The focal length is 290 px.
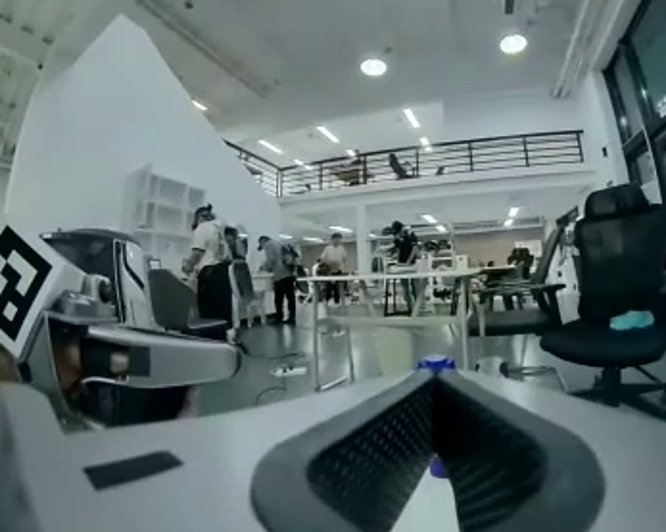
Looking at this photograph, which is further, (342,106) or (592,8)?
(342,106)

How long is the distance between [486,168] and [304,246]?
17.852 ft

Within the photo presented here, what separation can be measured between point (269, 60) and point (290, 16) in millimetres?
1299

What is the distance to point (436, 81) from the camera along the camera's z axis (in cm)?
542.4

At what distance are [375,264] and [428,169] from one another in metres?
2.465

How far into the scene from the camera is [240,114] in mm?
7451

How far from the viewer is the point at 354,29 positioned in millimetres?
4582

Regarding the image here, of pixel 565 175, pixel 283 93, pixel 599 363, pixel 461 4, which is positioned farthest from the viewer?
pixel 283 93

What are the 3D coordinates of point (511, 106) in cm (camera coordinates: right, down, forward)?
(374.0, -356.4, 491.0)

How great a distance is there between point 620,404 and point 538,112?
6.374 meters

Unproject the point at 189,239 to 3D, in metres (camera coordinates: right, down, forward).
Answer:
(-1.740, -0.283, 3.587)

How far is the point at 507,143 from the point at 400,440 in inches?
258.90

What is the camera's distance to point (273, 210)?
5.300m

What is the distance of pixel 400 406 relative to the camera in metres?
0.090

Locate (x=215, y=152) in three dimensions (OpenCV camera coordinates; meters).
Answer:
(-1.679, -1.480, 3.959)

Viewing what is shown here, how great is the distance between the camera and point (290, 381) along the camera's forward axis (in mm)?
2136

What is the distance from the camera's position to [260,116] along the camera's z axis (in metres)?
7.512

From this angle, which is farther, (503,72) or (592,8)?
(503,72)

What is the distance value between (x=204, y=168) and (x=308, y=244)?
194.07 inches

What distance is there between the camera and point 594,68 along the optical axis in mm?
3074

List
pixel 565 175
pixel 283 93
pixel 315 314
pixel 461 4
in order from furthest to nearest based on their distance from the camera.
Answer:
1. pixel 283 93
2. pixel 565 175
3. pixel 461 4
4. pixel 315 314

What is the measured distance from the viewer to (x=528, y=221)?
6122mm

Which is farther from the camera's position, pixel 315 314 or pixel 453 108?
pixel 453 108
